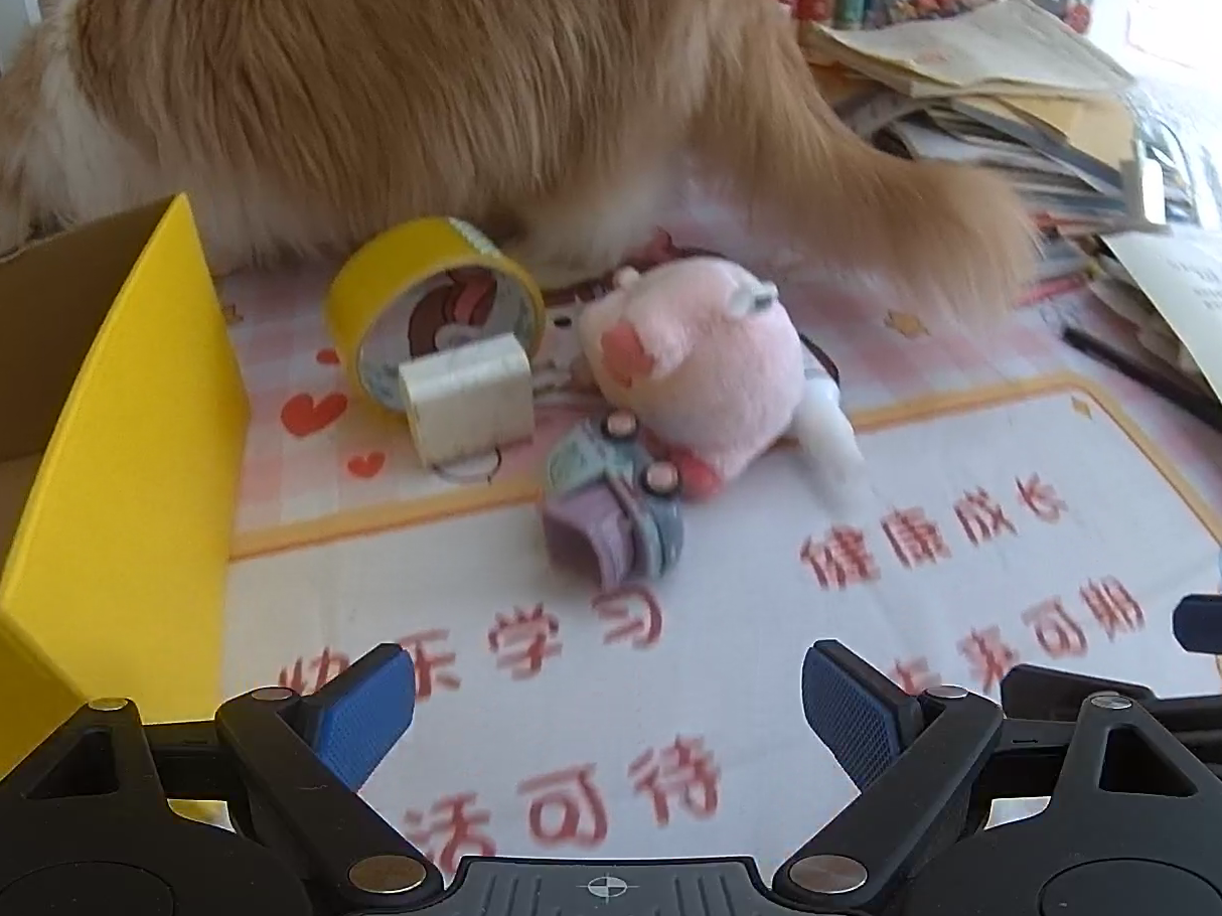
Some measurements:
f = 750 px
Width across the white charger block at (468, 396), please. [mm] I'd put it at 52 mm.
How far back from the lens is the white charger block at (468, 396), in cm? Somewhere near 29.1 cm.
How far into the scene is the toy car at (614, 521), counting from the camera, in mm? Approximately 247 mm.
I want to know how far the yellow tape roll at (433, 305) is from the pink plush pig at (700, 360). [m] Just about 0.137 m.
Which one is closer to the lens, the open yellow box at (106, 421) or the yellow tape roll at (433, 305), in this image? The open yellow box is closer to the camera.
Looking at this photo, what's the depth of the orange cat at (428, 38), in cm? 29.0 cm from the camera.
